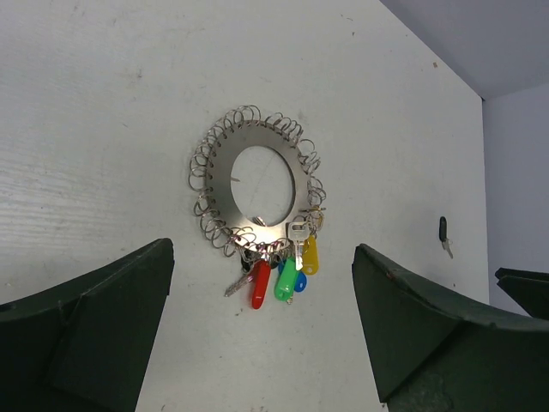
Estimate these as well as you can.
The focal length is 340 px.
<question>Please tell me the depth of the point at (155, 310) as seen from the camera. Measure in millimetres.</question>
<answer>129mm</answer>
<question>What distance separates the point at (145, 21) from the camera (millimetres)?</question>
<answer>289mm</answer>
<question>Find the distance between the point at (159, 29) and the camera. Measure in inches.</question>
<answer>11.7in</answer>
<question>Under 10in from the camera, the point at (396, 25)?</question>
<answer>no</answer>
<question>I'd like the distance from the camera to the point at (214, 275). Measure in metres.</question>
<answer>0.314m</answer>
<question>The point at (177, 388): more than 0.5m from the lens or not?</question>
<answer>no</answer>
